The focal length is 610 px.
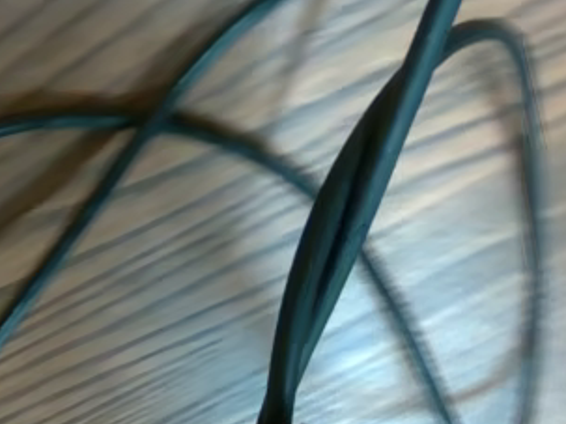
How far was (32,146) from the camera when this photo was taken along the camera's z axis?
0.483 ft

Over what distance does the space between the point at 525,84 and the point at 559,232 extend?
0.155 ft

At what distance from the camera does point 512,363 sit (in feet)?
0.642

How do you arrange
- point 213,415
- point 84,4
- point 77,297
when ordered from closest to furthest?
point 84,4 → point 77,297 → point 213,415

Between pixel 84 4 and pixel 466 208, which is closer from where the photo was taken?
pixel 84 4

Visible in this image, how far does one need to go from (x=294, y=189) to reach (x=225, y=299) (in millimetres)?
37

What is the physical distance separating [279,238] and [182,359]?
0.046m

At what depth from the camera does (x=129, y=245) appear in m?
0.160

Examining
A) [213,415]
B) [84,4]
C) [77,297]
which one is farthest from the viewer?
[213,415]

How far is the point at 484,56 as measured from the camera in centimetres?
15.8

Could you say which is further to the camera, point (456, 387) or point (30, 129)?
point (456, 387)

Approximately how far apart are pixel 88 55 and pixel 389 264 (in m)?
0.097

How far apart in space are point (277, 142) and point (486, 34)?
2.35 inches

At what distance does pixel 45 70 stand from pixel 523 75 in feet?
0.394

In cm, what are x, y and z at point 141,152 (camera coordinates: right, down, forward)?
(-3.5, -1.5, 15.2)

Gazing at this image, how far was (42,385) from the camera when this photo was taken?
170 mm

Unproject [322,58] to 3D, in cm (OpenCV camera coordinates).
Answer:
(1.0, -3.7, 15.2)

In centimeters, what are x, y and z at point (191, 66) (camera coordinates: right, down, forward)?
(-2.2, -3.5, 14.7)

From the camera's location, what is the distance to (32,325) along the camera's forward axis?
0.535 ft

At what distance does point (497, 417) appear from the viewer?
0.666 feet

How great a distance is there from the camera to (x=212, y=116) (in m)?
0.152

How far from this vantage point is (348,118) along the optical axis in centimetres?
15.8
